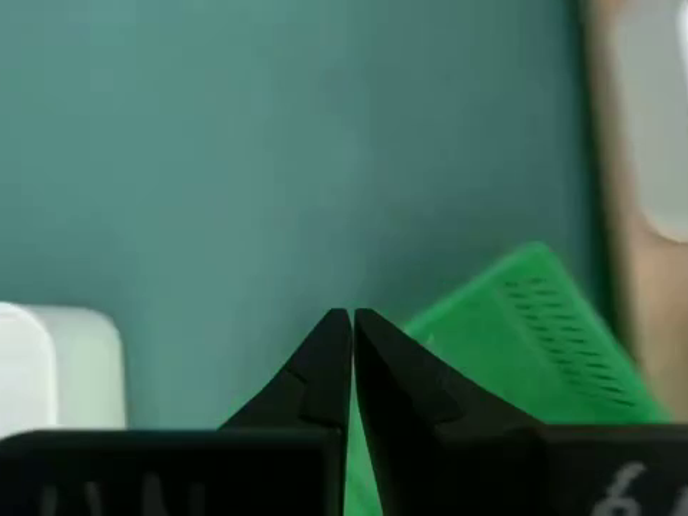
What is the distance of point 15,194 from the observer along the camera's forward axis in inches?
10.28

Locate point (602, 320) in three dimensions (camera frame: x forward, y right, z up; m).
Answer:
(0.269, 0.144, -0.035)

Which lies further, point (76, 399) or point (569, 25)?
point (569, 25)

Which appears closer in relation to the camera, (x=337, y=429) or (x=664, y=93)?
(x=337, y=429)

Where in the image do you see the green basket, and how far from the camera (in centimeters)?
(521, 330), 26.9 centimeters

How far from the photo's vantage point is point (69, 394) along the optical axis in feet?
0.674

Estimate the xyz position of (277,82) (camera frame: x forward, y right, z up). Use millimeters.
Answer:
(272, -39, 103)

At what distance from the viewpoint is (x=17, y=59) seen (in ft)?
0.871

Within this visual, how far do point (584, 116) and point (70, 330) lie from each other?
0.997 feet

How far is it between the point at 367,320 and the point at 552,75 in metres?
0.246

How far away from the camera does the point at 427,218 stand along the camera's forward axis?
27.1 centimetres

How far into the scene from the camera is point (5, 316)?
256 mm

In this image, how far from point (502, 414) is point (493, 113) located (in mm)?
246

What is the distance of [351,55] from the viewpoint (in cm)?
27.5

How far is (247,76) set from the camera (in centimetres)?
27.2

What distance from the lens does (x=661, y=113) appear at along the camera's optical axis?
8.38 inches

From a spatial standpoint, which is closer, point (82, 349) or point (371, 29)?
point (82, 349)

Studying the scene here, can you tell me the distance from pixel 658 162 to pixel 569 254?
0.068m
